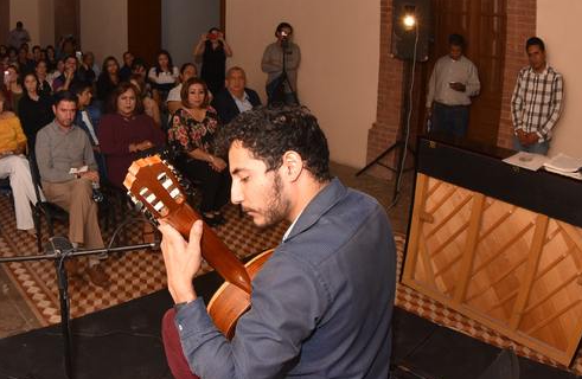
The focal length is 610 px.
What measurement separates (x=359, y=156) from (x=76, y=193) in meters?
3.65

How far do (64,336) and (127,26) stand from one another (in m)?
9.21

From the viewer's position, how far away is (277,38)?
7.21 metres

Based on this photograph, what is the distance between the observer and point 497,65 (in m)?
6.19

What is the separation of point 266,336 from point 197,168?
358 cm

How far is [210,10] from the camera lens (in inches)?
442

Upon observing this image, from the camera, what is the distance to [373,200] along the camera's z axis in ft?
5.94

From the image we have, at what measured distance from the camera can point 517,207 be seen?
10.9 ft

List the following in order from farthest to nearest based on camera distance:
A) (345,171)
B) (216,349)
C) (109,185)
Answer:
1. (345,171)
2. (109,185)
3. (216,349)

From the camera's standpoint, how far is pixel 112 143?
452cm

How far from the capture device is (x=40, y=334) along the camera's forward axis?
3020 millimetres

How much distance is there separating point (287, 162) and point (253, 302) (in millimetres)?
401

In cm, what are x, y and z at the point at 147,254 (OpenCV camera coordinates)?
(-107, 48, 447)

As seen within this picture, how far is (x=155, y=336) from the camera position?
9.98 feet

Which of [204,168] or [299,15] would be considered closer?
[204,168]

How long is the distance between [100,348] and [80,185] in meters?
1.43

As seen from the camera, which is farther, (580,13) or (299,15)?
(299,15)

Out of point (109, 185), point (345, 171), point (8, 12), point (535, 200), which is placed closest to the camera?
point (535, 200)

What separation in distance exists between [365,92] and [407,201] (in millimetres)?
1507

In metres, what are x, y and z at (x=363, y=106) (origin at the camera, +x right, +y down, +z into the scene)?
(0.79, -0.92, 6.70)

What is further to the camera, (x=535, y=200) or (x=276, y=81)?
(x=276, y=81)

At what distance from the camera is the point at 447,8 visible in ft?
21.0

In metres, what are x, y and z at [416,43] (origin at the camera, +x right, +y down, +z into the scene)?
(1.16, -1.36, 5.68)
